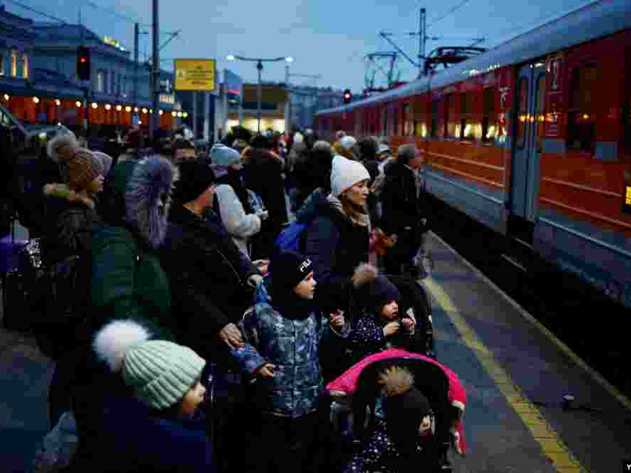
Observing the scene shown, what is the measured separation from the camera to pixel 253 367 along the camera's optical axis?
3666 millimetres

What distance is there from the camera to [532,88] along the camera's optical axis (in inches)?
430

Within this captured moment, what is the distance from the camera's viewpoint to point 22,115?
42.2 meters

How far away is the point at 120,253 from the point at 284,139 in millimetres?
29148

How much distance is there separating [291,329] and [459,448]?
101 centimetres

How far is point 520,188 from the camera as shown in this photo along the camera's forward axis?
37.6 feet

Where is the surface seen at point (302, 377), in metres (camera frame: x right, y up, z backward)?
(-0.06, -0.70, -3.85)

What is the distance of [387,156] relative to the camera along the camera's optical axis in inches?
479

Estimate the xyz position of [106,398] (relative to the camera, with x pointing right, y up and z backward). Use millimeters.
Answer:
(-708, -548, -2629)

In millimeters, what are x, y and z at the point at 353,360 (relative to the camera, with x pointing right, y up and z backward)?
(209, -690, -4282)

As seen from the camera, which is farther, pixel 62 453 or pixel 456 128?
pixel 456 128

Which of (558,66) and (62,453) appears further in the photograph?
(558,66)

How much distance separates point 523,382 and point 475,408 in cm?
90

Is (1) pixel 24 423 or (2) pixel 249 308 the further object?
(1) pixel 24 423

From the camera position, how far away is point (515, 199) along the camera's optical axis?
11835 mm

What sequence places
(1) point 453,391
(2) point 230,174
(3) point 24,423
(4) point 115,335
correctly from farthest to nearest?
(2) point 230,174 → (3) point 24,423 → (1) point 453,391 → (4) point 115,335

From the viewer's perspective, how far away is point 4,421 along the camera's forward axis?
527cm

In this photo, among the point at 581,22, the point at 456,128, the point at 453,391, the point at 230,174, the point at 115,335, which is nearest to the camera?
the point at 115,335

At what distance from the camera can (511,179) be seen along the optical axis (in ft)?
39.1

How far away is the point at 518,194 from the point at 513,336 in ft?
13.4

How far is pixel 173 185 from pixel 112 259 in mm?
868

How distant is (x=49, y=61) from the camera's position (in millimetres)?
78081

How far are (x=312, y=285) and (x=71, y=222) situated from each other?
4.80 ft
